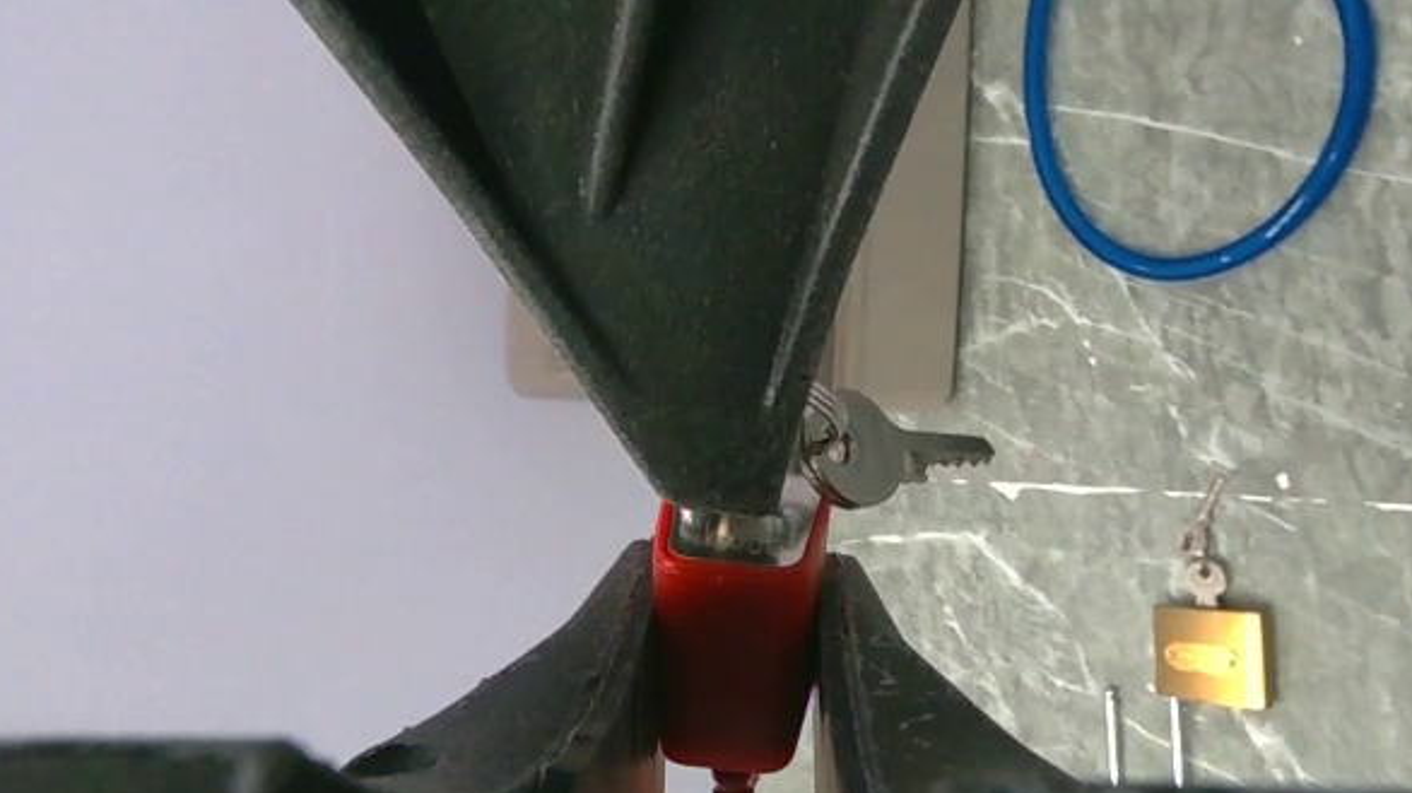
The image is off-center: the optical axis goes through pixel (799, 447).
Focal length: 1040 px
xyz of the lock relative to the camera, in cm, axes x right, y down, z forward.
Answer:
19.6, 9.2, 49.4
